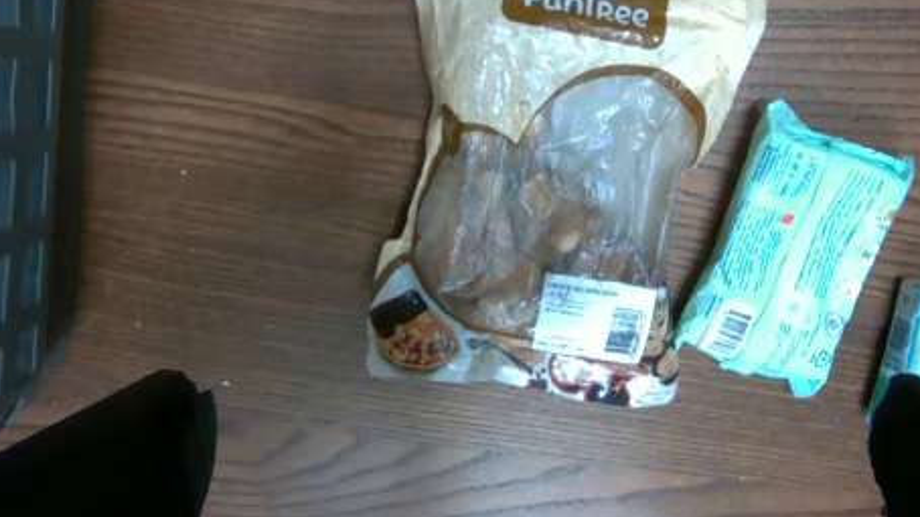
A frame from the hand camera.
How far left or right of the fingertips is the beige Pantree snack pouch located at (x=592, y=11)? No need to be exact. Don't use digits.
three centimetres to the right
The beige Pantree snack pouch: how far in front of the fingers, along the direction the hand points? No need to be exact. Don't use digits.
twenty-one centimetres
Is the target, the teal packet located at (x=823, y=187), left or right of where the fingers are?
right
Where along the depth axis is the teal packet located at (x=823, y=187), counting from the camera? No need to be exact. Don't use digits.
twenty-nine centimetres
